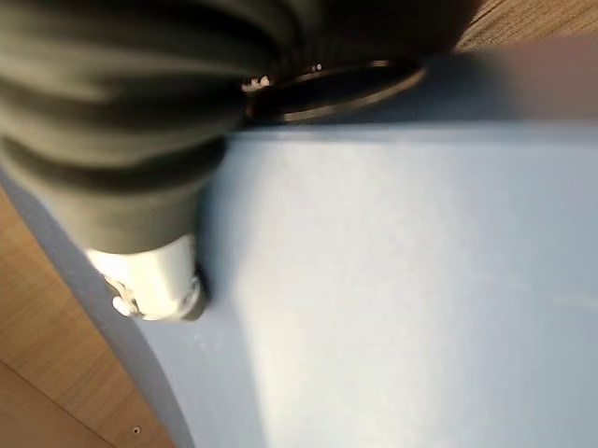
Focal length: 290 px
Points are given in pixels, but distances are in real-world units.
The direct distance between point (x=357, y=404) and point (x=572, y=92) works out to 9.7 cm.
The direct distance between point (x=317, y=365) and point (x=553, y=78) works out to 9.5 cm.
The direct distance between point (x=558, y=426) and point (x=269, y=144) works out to 8.8 cm.
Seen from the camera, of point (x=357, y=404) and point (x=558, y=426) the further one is point (x=357, y=404).
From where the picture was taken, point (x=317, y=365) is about 10.2 cm away.
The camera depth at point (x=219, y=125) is 6.9 cm.
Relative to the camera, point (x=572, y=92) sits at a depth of 4.8 cm.
